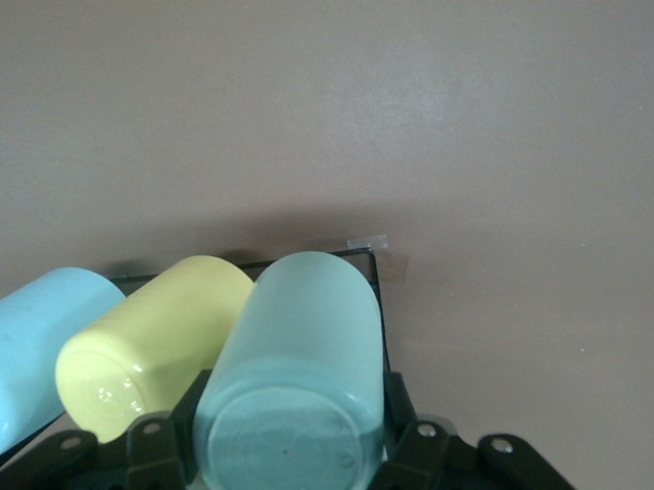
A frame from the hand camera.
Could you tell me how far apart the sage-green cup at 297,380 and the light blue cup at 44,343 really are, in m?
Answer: 0.154
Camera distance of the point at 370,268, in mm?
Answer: 310
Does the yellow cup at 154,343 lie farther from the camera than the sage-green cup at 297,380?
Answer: Yes.
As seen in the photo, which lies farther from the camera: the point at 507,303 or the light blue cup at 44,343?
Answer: point at 507,303
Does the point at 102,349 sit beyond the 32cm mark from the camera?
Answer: No.
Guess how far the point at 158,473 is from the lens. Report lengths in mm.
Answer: 90
